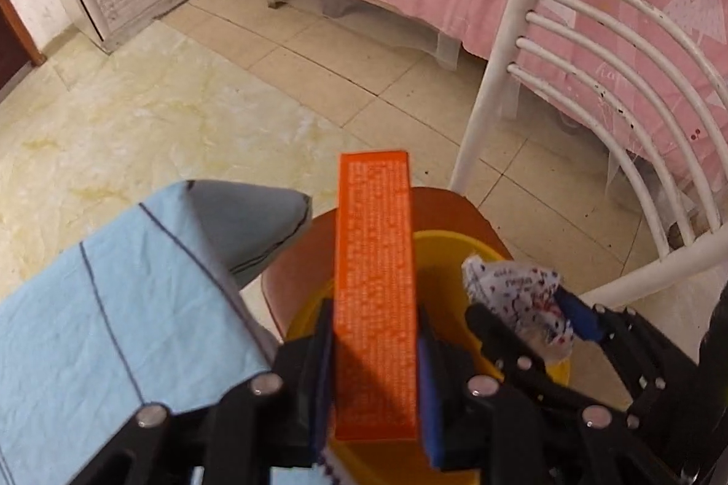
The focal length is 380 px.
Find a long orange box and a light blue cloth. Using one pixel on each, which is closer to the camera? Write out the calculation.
Long orange box: pixel (375, 310), depth ≈ 10.5 cm
Light blue cloth: pixel (136, 315), depth ≈ 18.6 cm
Comparison: 10.5 < 18.6
Closer to the camera: long orange box
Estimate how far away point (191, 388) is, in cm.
17.2
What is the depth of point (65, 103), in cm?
127.8
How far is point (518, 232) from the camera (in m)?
1.04
